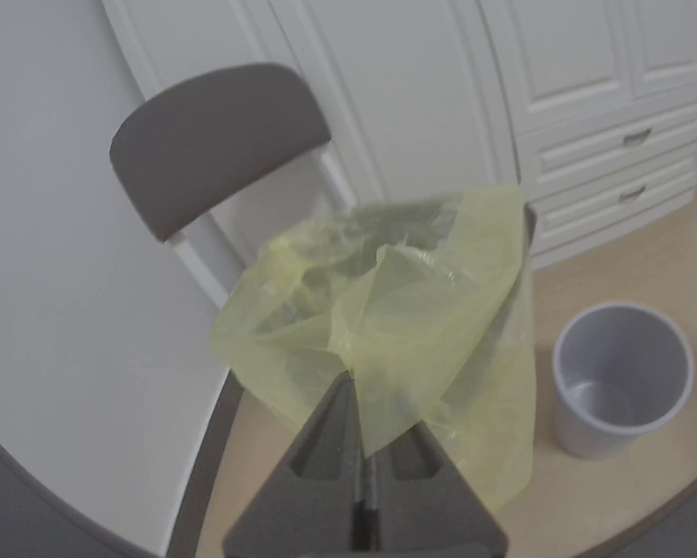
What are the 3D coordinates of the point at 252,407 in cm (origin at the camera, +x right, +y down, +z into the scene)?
(-31.5, 43.0, 85.5)

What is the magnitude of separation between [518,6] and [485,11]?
80 millimetres

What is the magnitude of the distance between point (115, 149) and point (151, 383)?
599mm

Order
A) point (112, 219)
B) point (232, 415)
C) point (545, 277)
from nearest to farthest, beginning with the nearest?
point (112, 219) → point (545, 277) → point (232, 415)

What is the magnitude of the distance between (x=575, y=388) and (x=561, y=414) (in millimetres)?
162

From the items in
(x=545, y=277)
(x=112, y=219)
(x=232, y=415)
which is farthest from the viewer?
(x=232, y=415)

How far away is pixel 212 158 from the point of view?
372mm

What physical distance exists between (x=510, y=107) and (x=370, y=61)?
329 millimetres

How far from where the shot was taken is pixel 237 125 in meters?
0.39

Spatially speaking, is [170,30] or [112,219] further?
[112,219]

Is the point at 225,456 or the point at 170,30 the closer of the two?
the point at 170,30

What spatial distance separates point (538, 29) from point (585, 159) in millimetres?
351

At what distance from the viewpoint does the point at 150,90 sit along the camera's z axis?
484mm

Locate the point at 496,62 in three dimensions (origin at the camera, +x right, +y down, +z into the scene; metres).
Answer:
(0.312, -0.441, 0.410)

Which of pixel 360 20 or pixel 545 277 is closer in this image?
pixel 360 20

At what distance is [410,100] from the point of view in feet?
1.59

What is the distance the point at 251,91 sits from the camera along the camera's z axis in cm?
39.2

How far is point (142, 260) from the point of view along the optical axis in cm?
68.5

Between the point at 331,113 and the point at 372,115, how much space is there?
0.298ft

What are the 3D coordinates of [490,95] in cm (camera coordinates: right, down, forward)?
(30.8, -38.6, 45.6)

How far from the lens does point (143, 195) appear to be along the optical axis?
32.1cm

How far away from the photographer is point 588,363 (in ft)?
1.42

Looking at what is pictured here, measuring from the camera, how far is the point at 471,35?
381 millimetres
